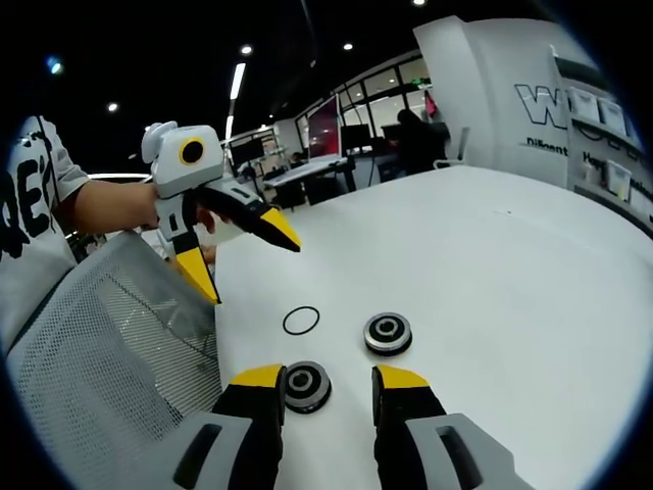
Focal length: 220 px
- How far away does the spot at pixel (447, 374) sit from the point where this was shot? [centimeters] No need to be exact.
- about 14 centimeters
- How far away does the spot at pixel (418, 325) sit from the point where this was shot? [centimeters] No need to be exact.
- about 19 centimeters
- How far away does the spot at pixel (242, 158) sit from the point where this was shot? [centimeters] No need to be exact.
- about 307 centimeters
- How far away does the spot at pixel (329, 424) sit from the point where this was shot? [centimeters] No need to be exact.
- about 13 centimeters
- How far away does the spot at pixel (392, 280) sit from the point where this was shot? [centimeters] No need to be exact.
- about 26 centimeters
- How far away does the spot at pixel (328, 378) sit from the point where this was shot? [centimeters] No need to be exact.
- about 15 centimeters
